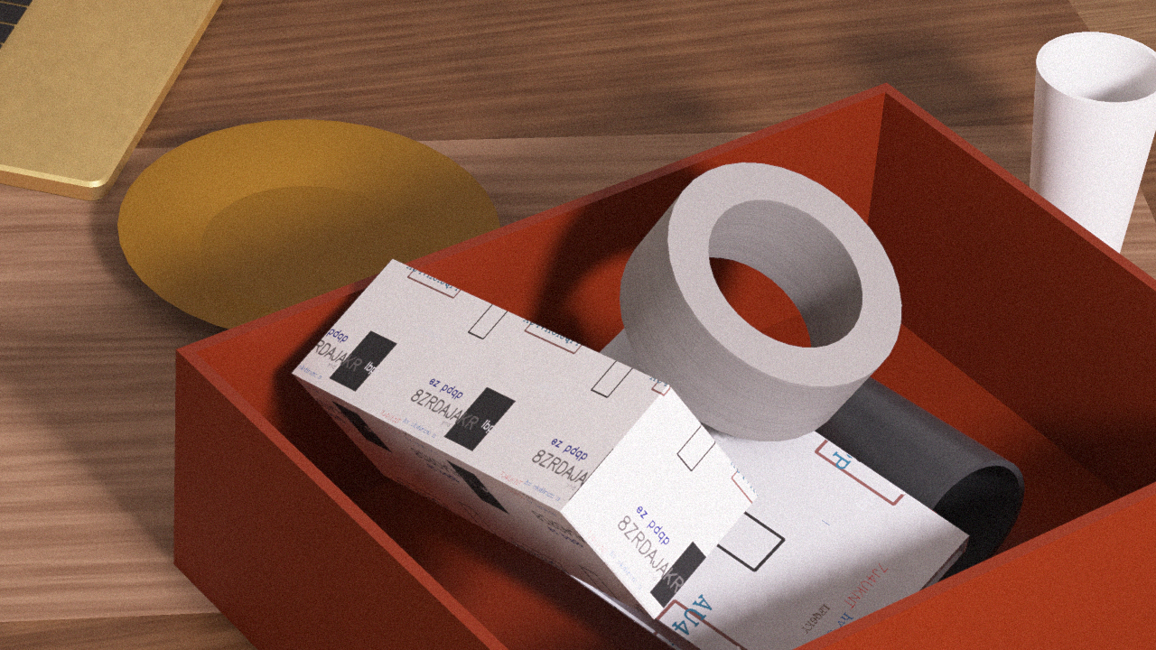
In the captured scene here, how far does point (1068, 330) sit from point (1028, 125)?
0.280 metres

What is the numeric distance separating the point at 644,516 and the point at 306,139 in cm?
49.6

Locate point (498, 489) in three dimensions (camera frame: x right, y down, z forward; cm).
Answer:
(-3.2, 6.7, 166.5)

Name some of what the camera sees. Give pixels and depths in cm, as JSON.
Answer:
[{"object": "box", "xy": [528, 435], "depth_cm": 165.6}, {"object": "cup", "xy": [1093, 128], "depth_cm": 197.9}]

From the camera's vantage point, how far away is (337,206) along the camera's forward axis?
204.7 cm

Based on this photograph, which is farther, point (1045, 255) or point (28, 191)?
point (28, 191)

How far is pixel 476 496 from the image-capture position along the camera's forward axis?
1.707 meters

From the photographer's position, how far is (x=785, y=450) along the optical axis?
1805 millimetres

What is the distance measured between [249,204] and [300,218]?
28 millimetres

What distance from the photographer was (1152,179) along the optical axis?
2123 millimetres

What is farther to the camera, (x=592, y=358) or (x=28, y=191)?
(x=28, y=191)

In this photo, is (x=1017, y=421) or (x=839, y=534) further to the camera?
(x=1017, y=421)

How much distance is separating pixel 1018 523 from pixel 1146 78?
0.858ft

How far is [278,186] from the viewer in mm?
2057

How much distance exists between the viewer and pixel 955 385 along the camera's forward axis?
196.4cm

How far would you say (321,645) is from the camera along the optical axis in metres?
1.731

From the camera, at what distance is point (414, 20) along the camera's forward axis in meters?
2.198

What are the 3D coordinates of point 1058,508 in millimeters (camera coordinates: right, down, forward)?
(222, 85, 1894)
